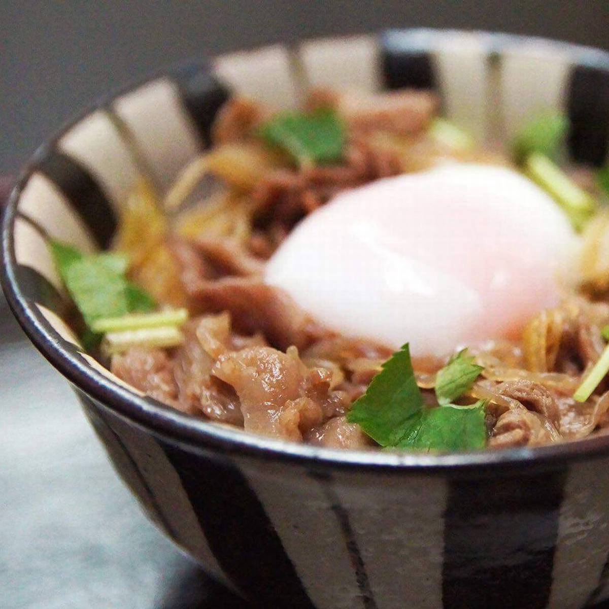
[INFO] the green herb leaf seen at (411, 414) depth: 17 cm
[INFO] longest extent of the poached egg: 6 cm
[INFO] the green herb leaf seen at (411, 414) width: 2 cm
